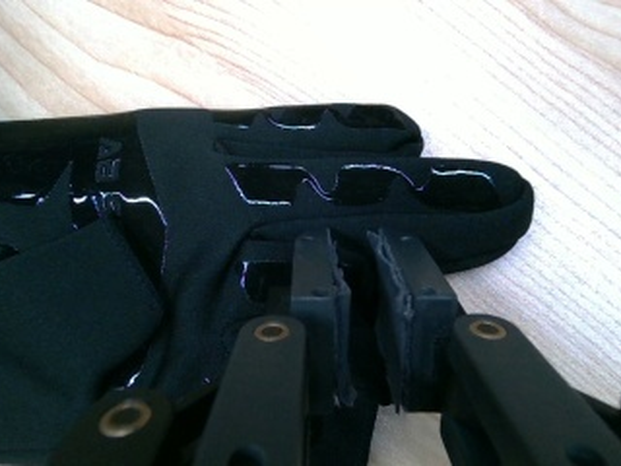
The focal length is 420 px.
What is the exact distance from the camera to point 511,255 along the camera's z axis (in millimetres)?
110

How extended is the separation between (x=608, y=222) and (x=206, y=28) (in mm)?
130

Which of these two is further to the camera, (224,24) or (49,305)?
(224,24)

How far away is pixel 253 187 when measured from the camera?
90mm

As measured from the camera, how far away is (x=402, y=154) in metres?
0.093

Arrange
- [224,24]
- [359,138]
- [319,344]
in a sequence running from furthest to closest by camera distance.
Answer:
[224,24]
[359,138]
[319,344]

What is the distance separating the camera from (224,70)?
0.131 meters

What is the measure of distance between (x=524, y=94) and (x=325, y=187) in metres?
0.069

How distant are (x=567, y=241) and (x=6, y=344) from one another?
5.32 inches

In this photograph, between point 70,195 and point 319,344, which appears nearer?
point 319,344

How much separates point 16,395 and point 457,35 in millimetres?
144

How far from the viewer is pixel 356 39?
0.414ft

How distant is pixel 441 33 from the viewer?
0.403 feet

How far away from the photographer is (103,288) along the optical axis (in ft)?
0.295

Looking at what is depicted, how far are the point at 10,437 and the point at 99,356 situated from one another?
1.08 inches

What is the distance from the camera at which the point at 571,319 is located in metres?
0.106

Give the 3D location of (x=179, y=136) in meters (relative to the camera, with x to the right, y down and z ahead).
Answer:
(-0.029, -0.022, 0.095)

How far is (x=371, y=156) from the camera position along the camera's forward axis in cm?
9.1

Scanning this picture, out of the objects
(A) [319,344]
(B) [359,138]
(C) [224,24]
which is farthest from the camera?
(C) [224,24]

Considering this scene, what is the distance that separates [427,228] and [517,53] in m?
0.069

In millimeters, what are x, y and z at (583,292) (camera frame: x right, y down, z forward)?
(70, 15, 106)

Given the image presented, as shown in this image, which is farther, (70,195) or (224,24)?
(224,24)

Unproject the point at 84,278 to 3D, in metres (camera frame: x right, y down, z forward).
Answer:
(-0.048, 0.010, 0.091)
